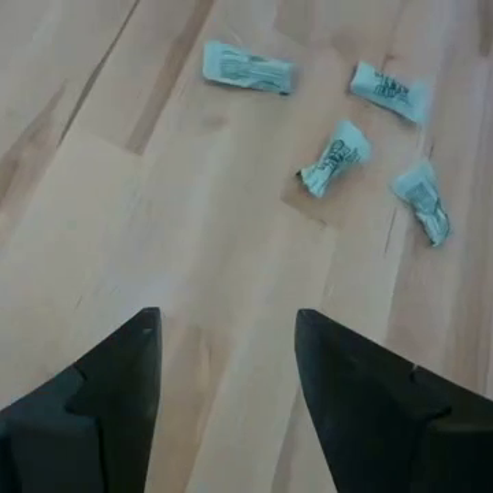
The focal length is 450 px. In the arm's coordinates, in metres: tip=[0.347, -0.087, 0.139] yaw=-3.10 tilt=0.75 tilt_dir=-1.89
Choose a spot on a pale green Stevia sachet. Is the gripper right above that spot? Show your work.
Pale green Stevia sachet: at (348, 148)
Where the gripper would land: (132, 368)
Error right in the picture ~ 0.128 m
Error up in the picture ~ 0.137 m
Picture right, in the arm's axes = (cos(yaw), sin(yaw)) = (cos(-3.10), sin(-3.10)) = (-0.999, -0.042)
Picture up, in the arm's axes = (-sin(yaw), cos(yaw)) = (0.042, -0.999)
Move = error right * picture right + error up * picture up = 0.128 * (-0.999, -0.042) + 0.137 * (0.042, -0.999) = (-0.122, -0.142) m
Goal = tip + move = (0.347, -0.087) + (-0.122, -0.142) = (0.225, -0.229) m
Distance to move = sqrt((-0.122)**2 + (-0.142)**2) = 0.187 m
Lined up (within 0.02 m)? 0.187 >= 0.02, so no
